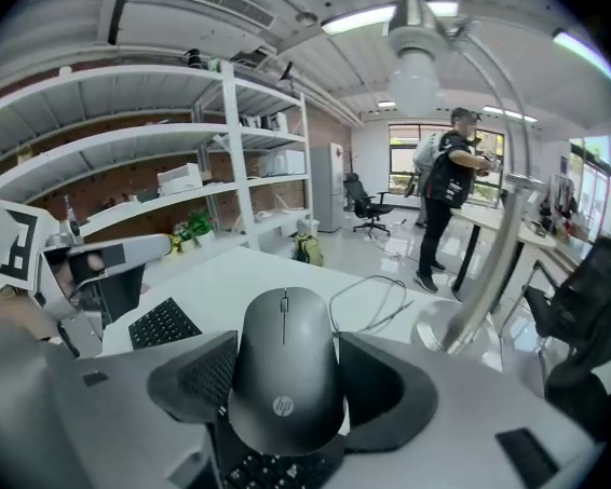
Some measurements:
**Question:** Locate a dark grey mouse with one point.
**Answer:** (283, 367)

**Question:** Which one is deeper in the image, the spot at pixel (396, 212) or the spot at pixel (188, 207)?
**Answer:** the spot at pixel (396, 212)

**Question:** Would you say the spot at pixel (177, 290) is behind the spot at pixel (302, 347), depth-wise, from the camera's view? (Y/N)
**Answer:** Y

